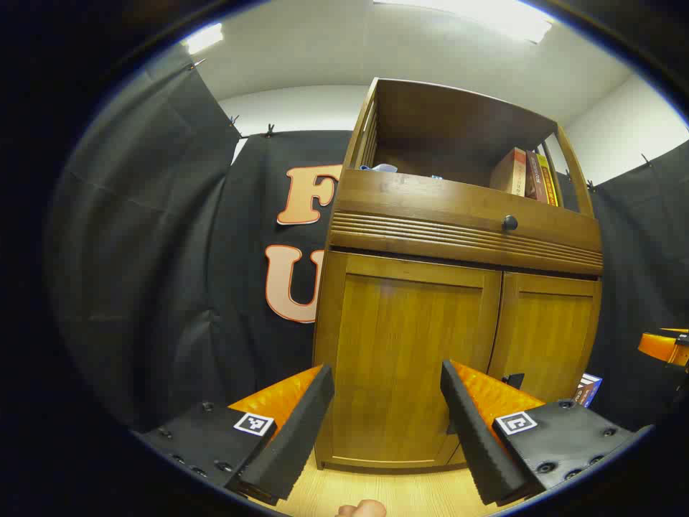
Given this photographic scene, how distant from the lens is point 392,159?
2.516 feet

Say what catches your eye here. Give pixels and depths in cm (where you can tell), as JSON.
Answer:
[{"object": "small box", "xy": [587, 388]}, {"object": "drawer", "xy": [465, 222], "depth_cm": 31.8}, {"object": "cabinet", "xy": [458, 287], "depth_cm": 30.7}, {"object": "round black knob", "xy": [509, 223], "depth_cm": 28.9}]

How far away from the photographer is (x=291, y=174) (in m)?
0.953

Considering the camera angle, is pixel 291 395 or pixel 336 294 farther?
pixel 336 294

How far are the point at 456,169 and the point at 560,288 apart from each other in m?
0.643

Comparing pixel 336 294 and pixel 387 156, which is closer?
pixel 336 294

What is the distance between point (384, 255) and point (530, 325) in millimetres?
280

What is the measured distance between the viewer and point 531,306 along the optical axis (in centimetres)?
27.4

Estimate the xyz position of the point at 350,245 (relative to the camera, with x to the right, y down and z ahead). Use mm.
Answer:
(9, -22, 338)

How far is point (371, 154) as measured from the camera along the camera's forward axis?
25.56 inches

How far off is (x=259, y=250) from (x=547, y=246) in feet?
3.099

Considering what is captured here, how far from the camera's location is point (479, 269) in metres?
0.305

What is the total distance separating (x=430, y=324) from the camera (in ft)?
1.006

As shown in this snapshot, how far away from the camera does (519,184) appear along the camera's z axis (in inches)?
17.69

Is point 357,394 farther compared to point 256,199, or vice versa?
point 256,199

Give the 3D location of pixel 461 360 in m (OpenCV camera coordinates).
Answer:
(0.174, 0.182, 0.290)

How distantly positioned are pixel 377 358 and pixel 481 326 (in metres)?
0.171

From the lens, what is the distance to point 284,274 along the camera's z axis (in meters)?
0.874
